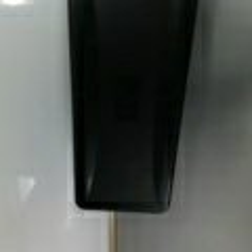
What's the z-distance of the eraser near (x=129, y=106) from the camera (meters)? 0.139m.
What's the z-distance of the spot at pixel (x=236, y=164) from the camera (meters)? 0.206m.
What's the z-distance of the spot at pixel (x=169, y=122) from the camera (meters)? 0.142m.
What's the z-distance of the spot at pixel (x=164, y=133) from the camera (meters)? 0.144m.
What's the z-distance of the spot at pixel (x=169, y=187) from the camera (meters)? 0.158m.
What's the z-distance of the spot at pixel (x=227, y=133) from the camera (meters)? 0.198m.
